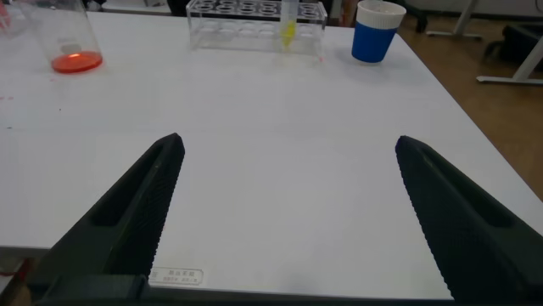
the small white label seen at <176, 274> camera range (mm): 208
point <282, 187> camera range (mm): 278
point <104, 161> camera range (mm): 292
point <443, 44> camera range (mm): 2537
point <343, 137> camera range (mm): 342
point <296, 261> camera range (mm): 222
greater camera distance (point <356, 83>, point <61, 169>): point <356, 83>
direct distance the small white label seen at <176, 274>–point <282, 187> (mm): 124
